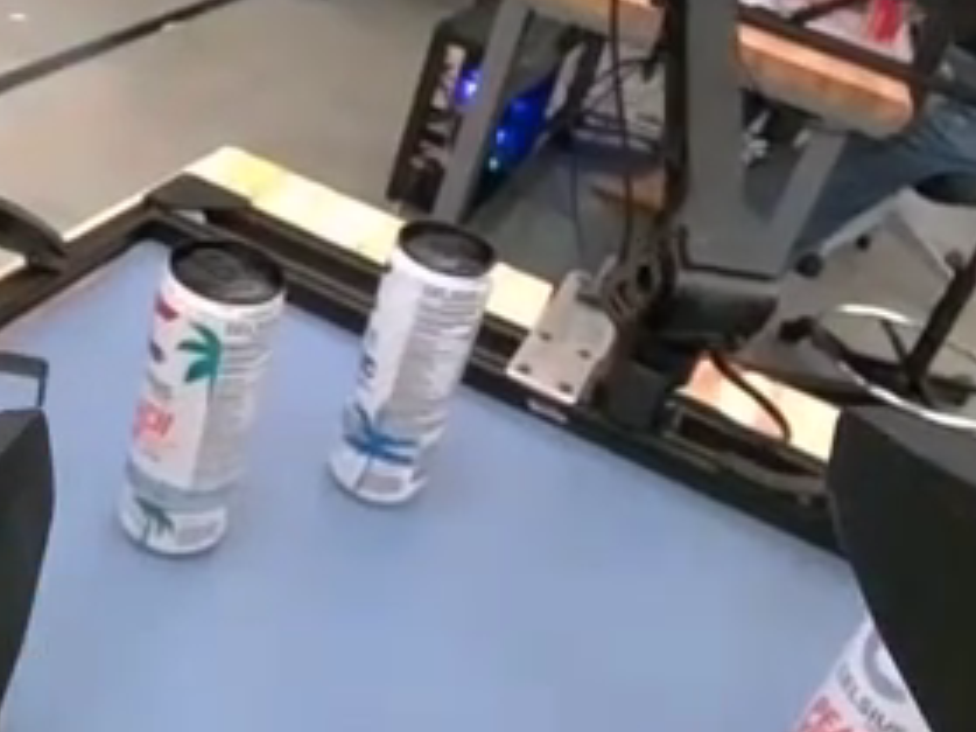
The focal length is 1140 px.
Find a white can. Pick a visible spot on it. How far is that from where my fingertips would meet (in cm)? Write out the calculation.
Where the fingertips would meet: at (445, 460), depth: about 11.0 cm
White can: at (435, 292), depth: about 58.0 cm
Forward = object depth - fingertip depth = 58.0 - 11.0 = 47.0 cm
Right of the fingertips: about 3.9 cm
Down from the fingertips: about -0.3 cm
Total distance = sqrt(forward^2 + right^2 + down^2) = sqrt(47.0^2 + 3.9^2 + (-0.3)^2) = 47.2 cm
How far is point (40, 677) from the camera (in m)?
0.51
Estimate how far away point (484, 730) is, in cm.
53.3
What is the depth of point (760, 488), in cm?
72.7
